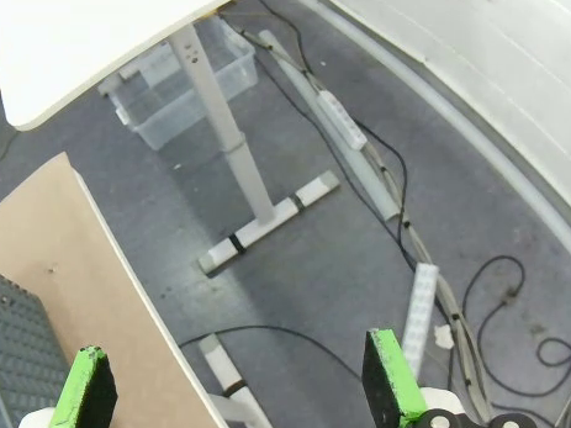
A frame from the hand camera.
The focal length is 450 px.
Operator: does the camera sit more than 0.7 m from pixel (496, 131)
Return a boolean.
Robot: true
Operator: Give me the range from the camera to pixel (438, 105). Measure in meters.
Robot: around 1.48 m
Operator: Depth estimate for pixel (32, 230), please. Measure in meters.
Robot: around 0.45 m
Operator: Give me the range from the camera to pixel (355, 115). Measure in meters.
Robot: around 1.54 m
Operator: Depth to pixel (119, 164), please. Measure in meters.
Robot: around 1.64 m
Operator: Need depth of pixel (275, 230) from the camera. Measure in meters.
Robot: around 1.40 m
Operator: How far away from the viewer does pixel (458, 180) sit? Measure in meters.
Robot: around 1.36 m
